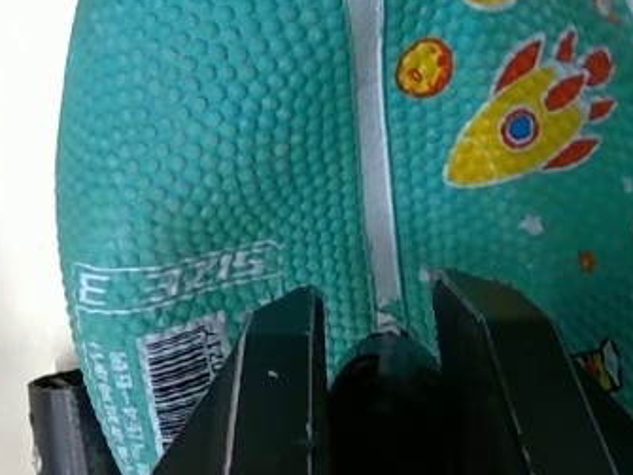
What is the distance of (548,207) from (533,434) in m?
0.052

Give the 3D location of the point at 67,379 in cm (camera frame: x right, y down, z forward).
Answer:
(-6.2, 3.6, 18.2)

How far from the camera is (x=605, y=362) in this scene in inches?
4.16

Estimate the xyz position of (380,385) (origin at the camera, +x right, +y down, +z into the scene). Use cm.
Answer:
(0.8, 1.8, 9.0)

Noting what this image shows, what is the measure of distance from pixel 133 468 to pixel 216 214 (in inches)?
1.83

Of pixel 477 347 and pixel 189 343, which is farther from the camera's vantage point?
pixel 189 343

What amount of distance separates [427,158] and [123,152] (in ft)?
0.155

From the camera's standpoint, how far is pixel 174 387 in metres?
0.119

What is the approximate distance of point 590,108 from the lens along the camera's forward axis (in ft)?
0.332

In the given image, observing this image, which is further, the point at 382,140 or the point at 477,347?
the point at 382,140

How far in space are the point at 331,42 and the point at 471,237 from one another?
38 mm

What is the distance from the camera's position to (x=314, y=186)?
11.9 centimetres

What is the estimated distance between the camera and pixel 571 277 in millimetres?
110

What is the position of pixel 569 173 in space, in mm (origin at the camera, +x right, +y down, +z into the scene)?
(37, -9, 107)

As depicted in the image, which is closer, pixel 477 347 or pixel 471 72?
pixel 477 347

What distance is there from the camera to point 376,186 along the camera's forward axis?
121mm

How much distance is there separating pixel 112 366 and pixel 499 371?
0.069 m

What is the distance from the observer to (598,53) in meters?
0.097

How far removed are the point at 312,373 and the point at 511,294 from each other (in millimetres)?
32

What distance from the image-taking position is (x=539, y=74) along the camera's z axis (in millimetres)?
105

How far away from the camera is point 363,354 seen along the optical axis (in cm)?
9.9
